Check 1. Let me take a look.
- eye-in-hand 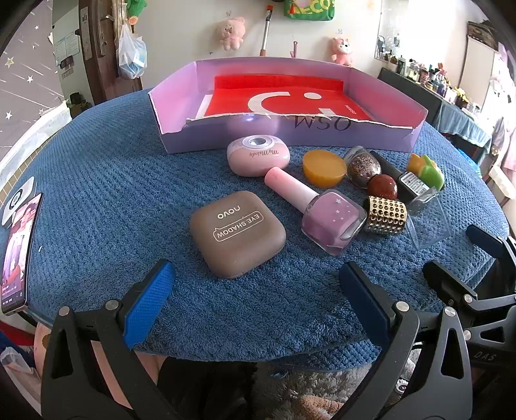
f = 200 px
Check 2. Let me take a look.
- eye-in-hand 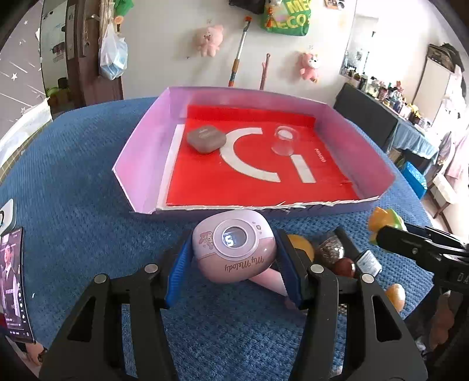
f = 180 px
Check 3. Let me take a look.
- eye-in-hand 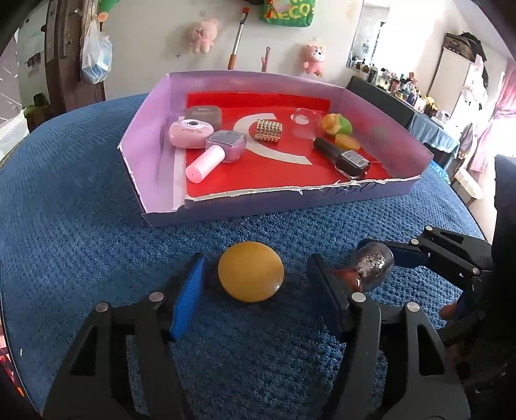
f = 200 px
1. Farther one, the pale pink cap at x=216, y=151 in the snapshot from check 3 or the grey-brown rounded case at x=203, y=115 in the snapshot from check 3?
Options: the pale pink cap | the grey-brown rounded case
the grey-brown rounded case
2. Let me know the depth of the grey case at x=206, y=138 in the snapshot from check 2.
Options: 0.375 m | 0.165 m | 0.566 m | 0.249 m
0.249 m
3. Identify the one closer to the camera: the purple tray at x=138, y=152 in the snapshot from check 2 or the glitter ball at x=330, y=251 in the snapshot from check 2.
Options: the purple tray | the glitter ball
the glitter ball
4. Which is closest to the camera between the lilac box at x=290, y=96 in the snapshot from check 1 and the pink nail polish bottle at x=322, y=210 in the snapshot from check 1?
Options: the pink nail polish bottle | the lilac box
the pink nail polish bottle
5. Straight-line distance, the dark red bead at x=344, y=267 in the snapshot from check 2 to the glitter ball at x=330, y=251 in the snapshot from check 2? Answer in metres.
0.023 m.
